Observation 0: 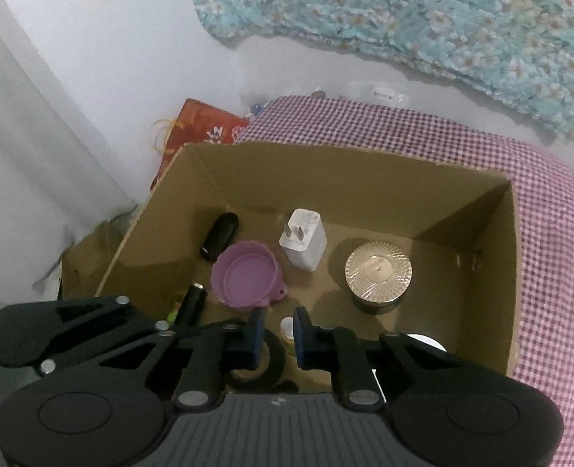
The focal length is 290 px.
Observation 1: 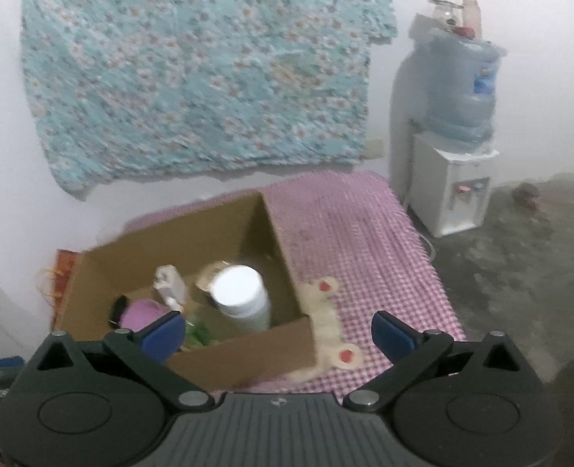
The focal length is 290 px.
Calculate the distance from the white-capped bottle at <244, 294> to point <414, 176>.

approx. 101.2 centimetres

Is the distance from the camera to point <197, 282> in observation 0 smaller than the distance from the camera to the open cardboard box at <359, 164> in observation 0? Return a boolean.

false

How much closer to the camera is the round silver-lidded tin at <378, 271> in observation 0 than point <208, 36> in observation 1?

49.7 centimetres

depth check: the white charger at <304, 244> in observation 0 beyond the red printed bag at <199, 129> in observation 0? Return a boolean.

false

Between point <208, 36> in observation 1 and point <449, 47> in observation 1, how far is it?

approx. 72.6 centimetres

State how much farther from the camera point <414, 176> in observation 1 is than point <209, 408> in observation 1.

approx. 102.9 centimetres

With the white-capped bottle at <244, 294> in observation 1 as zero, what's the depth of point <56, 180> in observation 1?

approx. 58.7 centimetres

